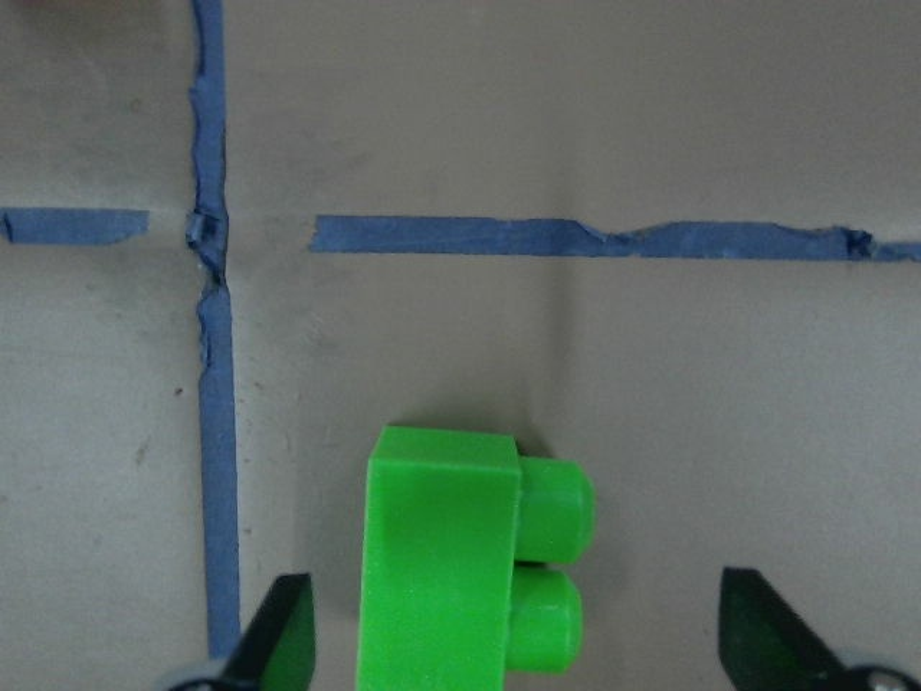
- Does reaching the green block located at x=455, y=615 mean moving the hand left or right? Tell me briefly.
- Relative to my fingers, the green block located at x=455, y=615 is on my left.
